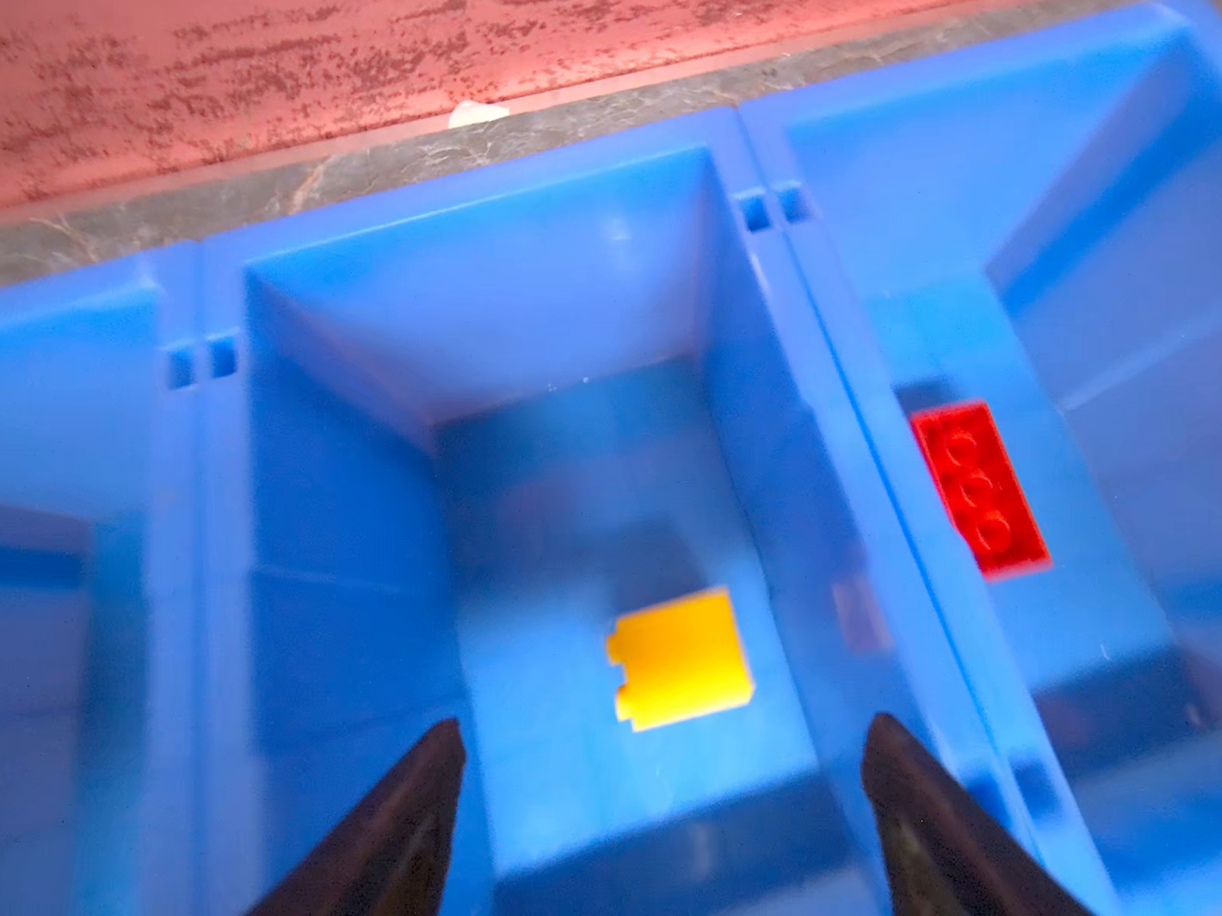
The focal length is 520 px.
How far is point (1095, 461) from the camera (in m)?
0.23
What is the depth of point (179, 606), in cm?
11.2
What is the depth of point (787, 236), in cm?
13.7
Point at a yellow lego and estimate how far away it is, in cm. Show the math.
Position in the image: (681, 667)
Edge pixels: (625, 673), (740, 643)
Span in pixels = √((740 − 625)² + (673 − 643)²) = 119 px
Physical span ≈ 4.3 cm
Distance = focal length × physical span ÷ span in pixels = 520 × 4.3 ÷ 119 = 18.8 cm
